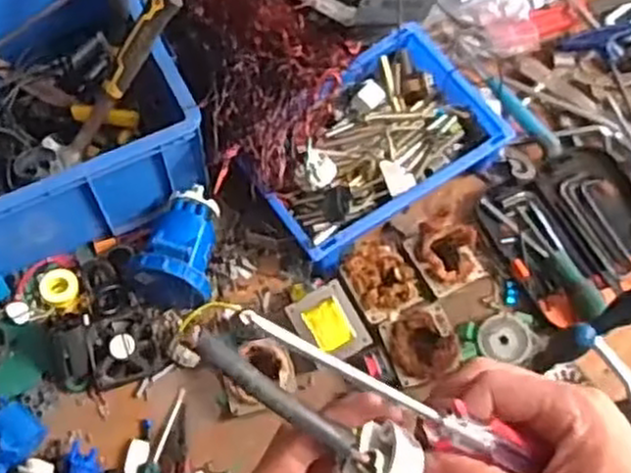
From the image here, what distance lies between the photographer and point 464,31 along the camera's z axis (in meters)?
1.112

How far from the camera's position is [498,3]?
1.121 metres

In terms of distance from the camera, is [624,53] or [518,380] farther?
[624,53]

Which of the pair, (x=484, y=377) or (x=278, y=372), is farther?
(x=278, y=372)

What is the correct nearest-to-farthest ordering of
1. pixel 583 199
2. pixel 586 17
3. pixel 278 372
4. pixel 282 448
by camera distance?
pixel 282 448 → pixel 278 372 → pixel 583 199 → pixel 586 17

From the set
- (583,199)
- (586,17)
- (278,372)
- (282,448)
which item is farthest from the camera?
(586,17)

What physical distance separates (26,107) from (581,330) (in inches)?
29.37

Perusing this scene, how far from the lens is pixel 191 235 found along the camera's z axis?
88.8 cm

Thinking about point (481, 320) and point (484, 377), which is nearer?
point (484, 377)

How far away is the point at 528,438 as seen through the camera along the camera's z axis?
1.099 ft

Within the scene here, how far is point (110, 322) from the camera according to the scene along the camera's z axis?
2.997 ft

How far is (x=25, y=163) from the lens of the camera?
949 mm

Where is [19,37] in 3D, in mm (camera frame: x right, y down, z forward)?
(-426, -285, 1030)

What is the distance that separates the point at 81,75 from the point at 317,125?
36.2 cm

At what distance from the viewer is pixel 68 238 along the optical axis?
930 mm

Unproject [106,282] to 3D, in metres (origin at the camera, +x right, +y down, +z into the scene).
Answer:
(-0.266, 0.058, 0.930)

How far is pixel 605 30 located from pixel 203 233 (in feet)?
2.274

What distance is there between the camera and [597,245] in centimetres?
99.6

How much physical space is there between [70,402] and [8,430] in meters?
0.088

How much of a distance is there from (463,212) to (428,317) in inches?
7.00

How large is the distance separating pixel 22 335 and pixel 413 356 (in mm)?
471

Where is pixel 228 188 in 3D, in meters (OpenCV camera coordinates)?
(-0.117, -0.065, 0.991)

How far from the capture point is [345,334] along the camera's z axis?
87.7cm
